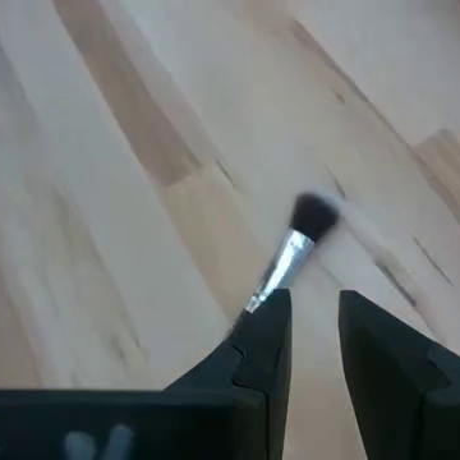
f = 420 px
How far ahead, along the approach direction, is the silver-handled fluffy brush from the gripper fingers?
4.3in
From the jaws, how far left or right is the silver-handled fluffy brush?
Right by 0.4in
